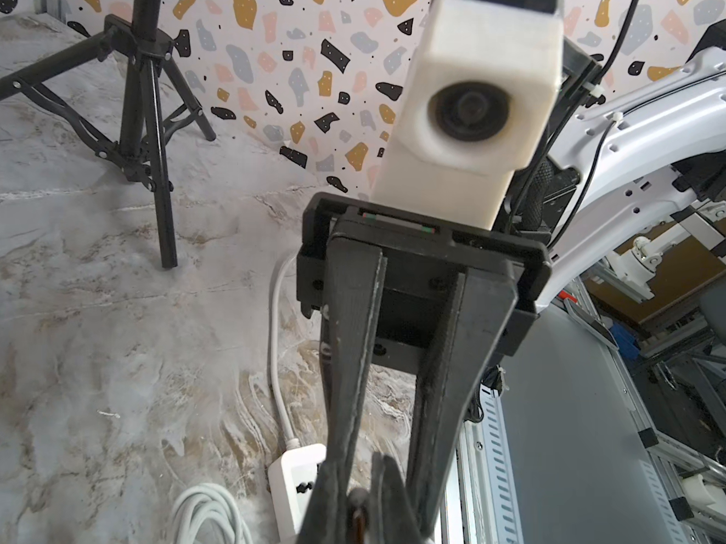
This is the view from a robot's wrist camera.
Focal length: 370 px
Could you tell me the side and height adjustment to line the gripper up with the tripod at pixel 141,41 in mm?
Shift it 214 millimetres to the left and 111 millimetres up.
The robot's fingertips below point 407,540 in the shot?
No.
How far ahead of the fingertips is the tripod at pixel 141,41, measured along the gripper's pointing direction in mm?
356 millimetres or so.
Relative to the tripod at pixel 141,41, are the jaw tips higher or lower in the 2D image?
In the 2D image, the jaw tips appear lower than the tripod at pixel 141,41.
